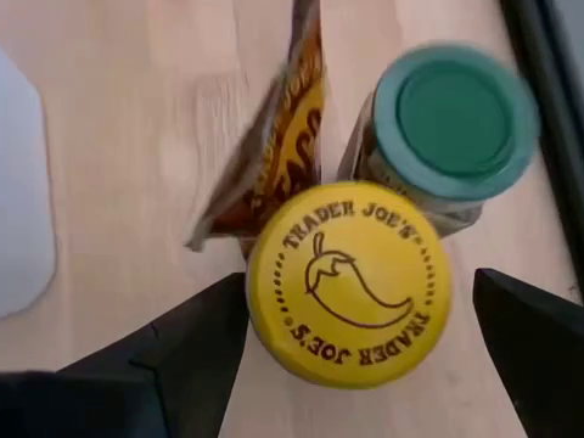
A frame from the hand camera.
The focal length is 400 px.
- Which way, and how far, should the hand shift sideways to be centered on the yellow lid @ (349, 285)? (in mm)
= 4 left
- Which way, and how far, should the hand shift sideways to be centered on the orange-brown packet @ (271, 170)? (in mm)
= 21 left
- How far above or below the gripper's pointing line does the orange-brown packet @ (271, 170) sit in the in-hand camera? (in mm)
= 36 up
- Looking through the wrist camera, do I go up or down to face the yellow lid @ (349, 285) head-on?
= up
